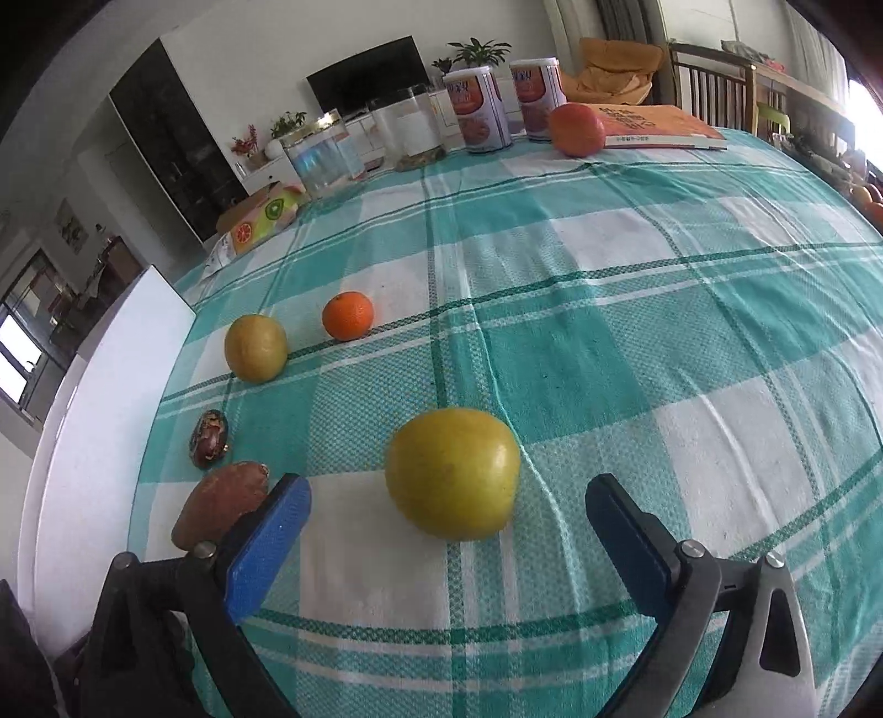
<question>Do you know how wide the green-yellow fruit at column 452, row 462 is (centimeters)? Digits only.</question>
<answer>4.7</answer>
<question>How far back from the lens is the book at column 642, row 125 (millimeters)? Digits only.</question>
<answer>289</answer>
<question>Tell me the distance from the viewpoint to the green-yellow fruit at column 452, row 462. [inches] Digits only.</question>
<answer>4.1</answer>
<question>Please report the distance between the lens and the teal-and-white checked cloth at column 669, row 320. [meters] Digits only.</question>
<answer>0.158</answer>
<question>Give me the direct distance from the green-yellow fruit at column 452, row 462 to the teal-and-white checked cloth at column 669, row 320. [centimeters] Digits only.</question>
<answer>14.6</answer>
